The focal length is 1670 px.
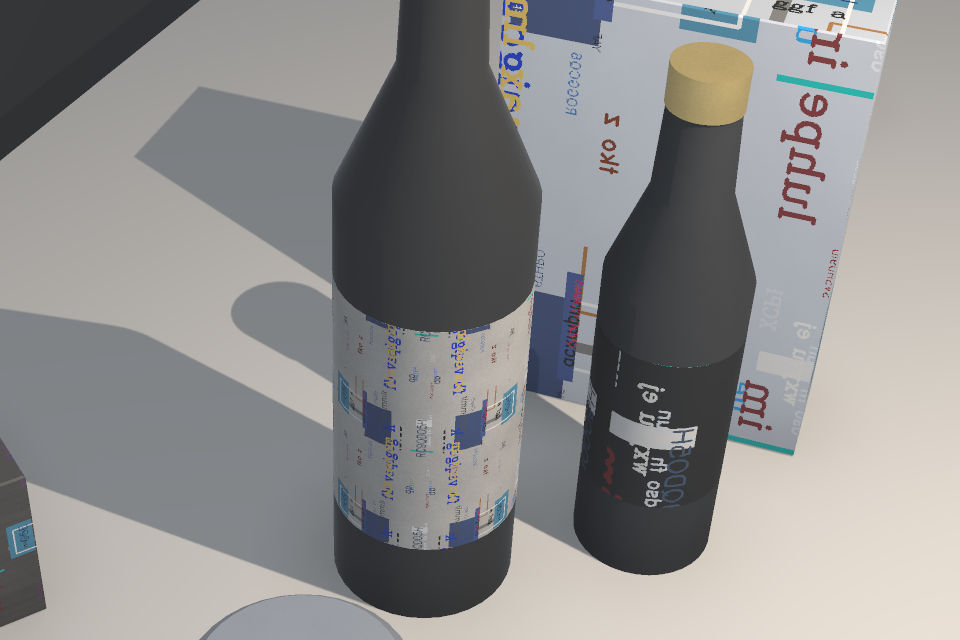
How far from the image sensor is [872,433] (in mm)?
792

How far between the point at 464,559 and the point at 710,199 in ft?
0.582

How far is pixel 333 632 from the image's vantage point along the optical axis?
1.752ft

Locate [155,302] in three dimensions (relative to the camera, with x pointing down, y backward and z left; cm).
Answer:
(-0.9, -84.4, 16.4)

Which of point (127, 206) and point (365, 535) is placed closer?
point (365, 535)

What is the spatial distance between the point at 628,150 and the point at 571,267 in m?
0.069

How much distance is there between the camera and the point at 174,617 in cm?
68.0

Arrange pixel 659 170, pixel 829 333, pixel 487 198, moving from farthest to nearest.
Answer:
pixel 829 333 > pixel 659 170 > pixel 487 198

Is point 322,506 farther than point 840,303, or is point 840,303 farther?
point 840,303

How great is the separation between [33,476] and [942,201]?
52.8 cm

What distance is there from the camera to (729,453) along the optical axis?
0.775 m

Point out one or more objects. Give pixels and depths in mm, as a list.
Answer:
- bottle [670, 331]: 631 mm

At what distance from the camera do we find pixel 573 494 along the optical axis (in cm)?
74.9

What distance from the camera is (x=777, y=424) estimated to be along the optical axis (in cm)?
76.7

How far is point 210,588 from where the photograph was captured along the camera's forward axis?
69.3 centimetres

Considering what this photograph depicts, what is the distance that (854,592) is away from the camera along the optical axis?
2.329 feet

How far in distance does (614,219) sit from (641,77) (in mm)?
72

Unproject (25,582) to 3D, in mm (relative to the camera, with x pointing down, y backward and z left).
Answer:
(105, -664, 181)
